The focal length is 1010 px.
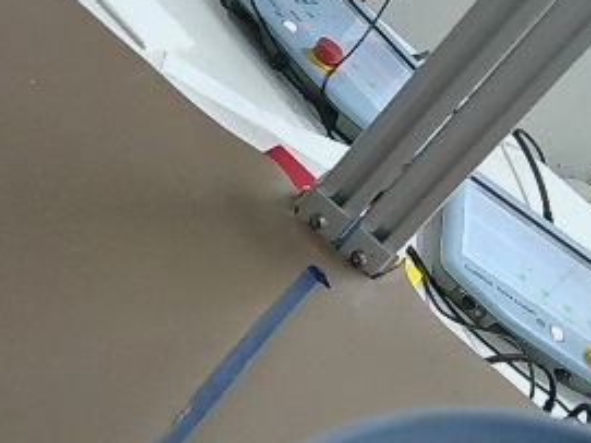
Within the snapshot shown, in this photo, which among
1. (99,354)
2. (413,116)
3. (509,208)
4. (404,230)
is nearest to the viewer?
(99,354)

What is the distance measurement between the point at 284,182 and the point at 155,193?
0.344 feet

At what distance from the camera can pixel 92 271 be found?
52.2 centimetres

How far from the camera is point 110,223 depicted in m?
0.559

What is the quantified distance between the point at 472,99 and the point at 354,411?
0.582 ft

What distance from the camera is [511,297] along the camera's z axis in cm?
84.2

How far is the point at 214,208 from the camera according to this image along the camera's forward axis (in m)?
0.612

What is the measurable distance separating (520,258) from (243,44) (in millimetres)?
310

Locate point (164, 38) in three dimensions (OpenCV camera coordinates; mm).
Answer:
(-103, -145, 813)

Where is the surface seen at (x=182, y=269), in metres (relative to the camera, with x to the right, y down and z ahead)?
(-0.061, 0.026, 0.553)

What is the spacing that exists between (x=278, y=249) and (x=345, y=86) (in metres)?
0.310

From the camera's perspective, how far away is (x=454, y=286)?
815 mm

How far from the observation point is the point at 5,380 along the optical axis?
0.442 metres

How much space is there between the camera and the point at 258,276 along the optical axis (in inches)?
22.62

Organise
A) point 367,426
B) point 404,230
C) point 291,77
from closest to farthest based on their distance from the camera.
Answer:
point 367,426 → point 404,230 → point 291,77

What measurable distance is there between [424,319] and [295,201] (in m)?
0.115

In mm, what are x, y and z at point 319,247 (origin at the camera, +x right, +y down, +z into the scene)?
(15, 16, 622)

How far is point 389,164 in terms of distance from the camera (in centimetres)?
56.3

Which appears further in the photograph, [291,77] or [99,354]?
[291,77]

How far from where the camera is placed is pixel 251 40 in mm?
895

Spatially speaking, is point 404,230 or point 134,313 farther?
point 404,230

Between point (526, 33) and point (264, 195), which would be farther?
point (264, 195)

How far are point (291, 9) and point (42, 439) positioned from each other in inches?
23.50
